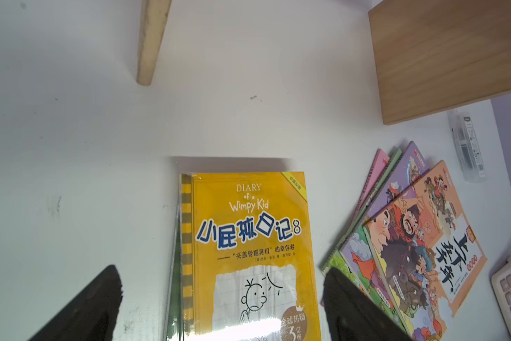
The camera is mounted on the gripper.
In a re-render with exponential distance fog, which would show weaker contrast, the orange book near x=425, y=239 or the yellow book near x=249, y=255? the orange book
Shifting the yellow book near x=249, y=255 which way, right or left in the camera view, would widen the horizontal gap between it and the orange book near x=425, y=239? left
Is the x-value of the orange book near x=425, y=239 larger than that of the yellow book near x=249, y=255 in the image? yes
If a portrait-mode effect kept the foreground crisp and blurred the background, which of the yellow book near x=249, y=255 or the orange book near x=425, y=239 would end up blurrier? the orange book
